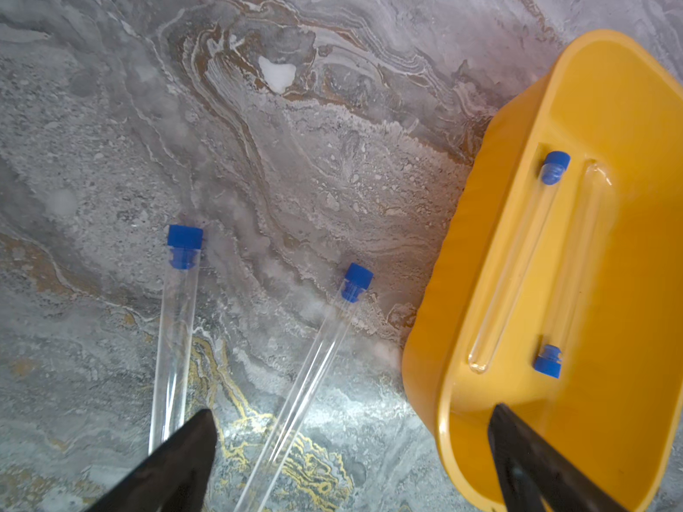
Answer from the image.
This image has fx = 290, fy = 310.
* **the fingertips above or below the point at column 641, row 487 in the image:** above
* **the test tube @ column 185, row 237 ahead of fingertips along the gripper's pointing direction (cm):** 7
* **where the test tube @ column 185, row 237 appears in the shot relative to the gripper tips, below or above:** above
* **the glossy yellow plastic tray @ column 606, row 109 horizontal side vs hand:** right
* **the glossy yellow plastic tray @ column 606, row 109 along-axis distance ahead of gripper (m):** 0.15
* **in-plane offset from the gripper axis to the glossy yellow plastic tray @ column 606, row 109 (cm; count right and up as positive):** (17, 8)
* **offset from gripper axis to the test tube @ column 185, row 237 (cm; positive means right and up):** (-8, 3)
